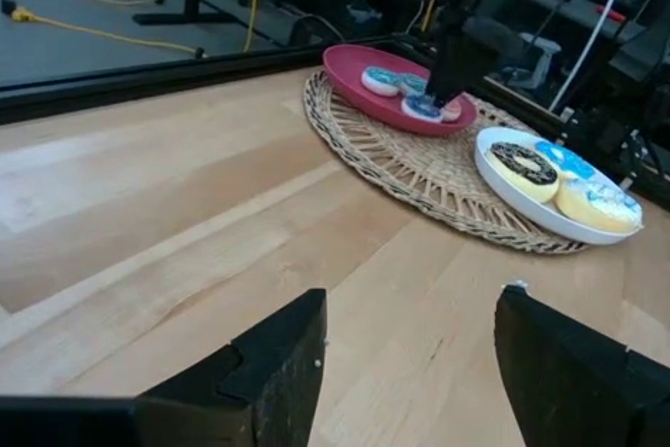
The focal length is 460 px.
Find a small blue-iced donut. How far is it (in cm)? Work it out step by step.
Location: (379, 79)
Edge pixels: (361, 75), (399, 87)
Span in the image = sqrt((399 - 361)^2 + (87 - 75)^2) = 40 px
Real span ≈ 4.8 cm
Distance from the camera = focal length * real span / span in the image = 460 * 4.8 / 40 = 55.2 cm
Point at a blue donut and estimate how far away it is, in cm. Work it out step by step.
Location: (566, 160)
Edge pixels: (538, 142), (590, 177)
Span in the image = sqrt((590 - 538)^2 + (177 - 142)^2) = 63 px
Real span ≈ 7.0 cm
Distance from the camera = focal length * real span / span in the image = 460 * 7.0 / 63 = 51.1 cm
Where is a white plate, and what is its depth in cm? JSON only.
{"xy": [544, 214], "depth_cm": 43.6}
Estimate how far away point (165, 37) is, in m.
2.371
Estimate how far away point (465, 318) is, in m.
0.323
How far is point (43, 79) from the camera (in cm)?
32.9
